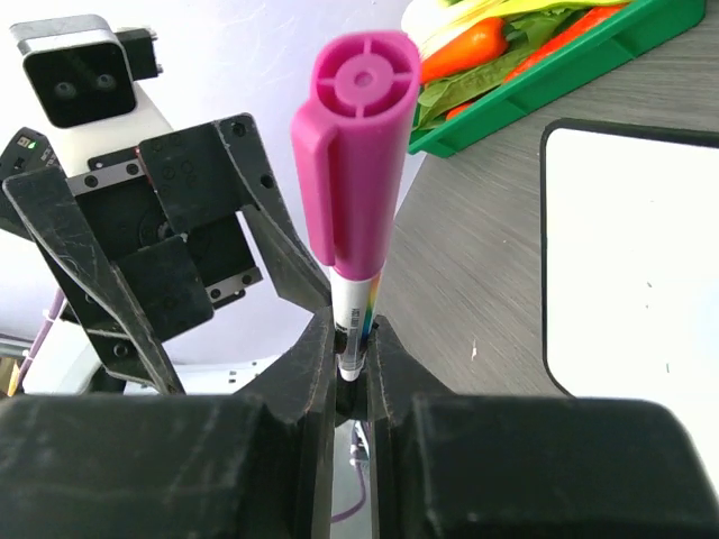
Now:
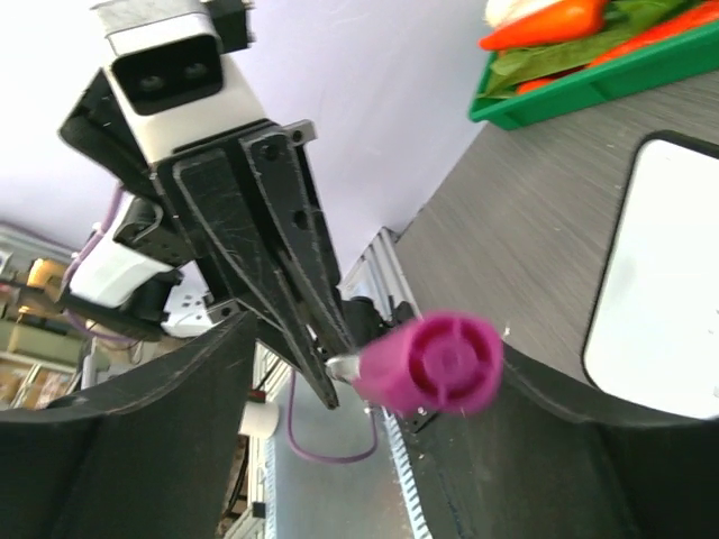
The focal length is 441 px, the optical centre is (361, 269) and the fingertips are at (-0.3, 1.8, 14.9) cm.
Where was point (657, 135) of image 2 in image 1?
[557, 124]
